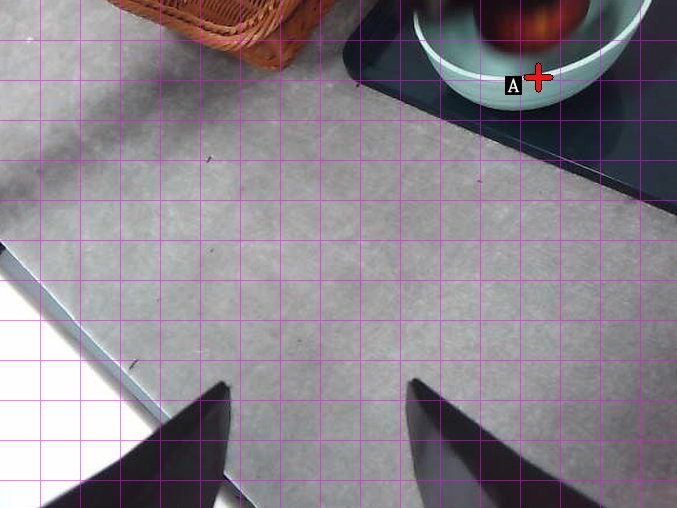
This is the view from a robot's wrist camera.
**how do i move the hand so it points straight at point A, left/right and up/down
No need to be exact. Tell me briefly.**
Approximately 0.11 metres right and 0.07 metres up.

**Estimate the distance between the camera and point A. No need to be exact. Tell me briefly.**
About 0.26 metres.

